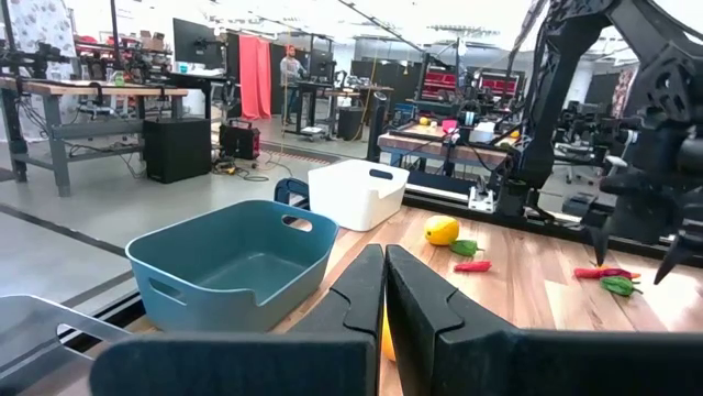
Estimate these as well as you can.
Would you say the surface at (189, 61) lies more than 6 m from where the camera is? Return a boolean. False
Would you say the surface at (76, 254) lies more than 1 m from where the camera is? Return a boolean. True
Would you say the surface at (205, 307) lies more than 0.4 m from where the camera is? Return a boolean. False
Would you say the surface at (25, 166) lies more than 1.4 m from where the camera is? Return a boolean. True
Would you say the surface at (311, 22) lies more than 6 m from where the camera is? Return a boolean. False
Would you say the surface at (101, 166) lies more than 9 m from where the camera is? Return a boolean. False
